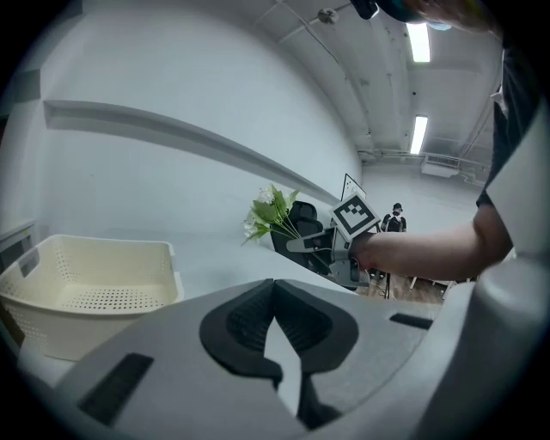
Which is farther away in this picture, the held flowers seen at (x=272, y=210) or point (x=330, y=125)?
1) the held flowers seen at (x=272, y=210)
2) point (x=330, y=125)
2
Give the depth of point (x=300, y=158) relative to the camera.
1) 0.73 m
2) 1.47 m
2
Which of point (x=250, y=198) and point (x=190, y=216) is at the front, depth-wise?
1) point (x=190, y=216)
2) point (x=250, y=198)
1
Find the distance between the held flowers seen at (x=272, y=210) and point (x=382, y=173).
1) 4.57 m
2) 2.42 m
1
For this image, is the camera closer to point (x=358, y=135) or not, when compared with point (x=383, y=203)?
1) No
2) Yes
2
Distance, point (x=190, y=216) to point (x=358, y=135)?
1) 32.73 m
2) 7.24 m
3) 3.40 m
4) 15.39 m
3
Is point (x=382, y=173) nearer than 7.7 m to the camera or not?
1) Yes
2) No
1
